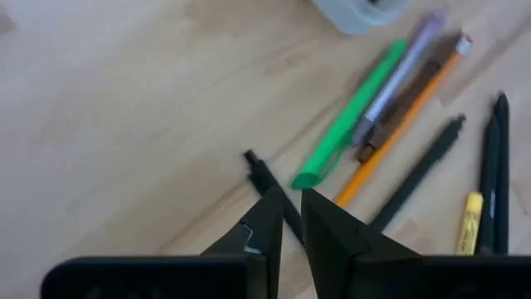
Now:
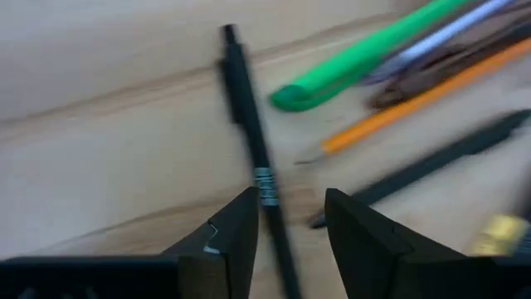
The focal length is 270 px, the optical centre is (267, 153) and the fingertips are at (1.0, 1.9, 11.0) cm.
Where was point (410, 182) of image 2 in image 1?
[400, 205]
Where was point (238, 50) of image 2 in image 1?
[261, 164]
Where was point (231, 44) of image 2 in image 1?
[252, 164]
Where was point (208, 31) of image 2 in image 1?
[235, 158]
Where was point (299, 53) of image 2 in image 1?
[298, 145]
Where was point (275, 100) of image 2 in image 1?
[294, 184]
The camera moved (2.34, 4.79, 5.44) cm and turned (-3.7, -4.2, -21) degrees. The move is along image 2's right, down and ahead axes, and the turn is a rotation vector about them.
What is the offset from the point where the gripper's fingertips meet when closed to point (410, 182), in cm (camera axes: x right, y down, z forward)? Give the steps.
In image 1: (400, 205)
Lens distortion: small
With the camera's turn undone = (400, 205) rotated by (3.7, 4.2, 21) degrees = (397, 238)
Shift in y = 238 - 182 = 56 px
Pixels from centre = 238 - 153 = 85 px
Depth = (focal length * move down - pixels from centre * move ahead) / shift = (270 * 4.79 - 85 * 5.44) / 56 = (1293.3 - 462.4) / 56 = 830.9 / 56 = 14.8 cm
Right of the camera = (x - centre x) * depth / focal length = (410 - 267) * 14.8 / 270 = 7.8 cm
Down from the camera = (y - centre y) * depth / focal length = (182 - 153) * 14.8 / 270 = 1.6 cm
Offset = (right, down, depth) - fingertips = (7.8, 1.6, 14.8) - (1.0, 1.9, 11.0) = (6.8, -0.3, 3.8) cm
If I closed now, would that point be between the fingertips? no
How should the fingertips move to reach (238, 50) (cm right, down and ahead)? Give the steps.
In image 1: (261, 164)
Lens distortion: small
With the camera's turn undone = (261, 164) rotated by (3.7, 4.2, 21) degrees = (280, 148)
Shift in y = 148 - 50 = 98 px
Pixels from centre = 148 - 153 = -5 px
Depth = (focal length * move down - pixels from centre * move ahead) / shift = (270 * 4.79 - (-5) * 5.44) / 98 = (1293.3 - (-27.2)) / 98 = 1320.5 / 98 = 13.5 cm
Right of the camera = (x - centre x) * depth / focal length = (238 - 267) * 13.5 / 270 = -1.4 cm
Down from the camera = (y - centre y) * depth / focal length = (50 - 153) * 13.5 / 270 = -5.2 cm
Offset = (right, down, depth) - fingertips = (-1.4, -5.2, 13.5) - (1.0, 1.9, 11.0) = (-2.4, -7.1, 2.5) cm
If I closed now, would that point be between the fingertips? no
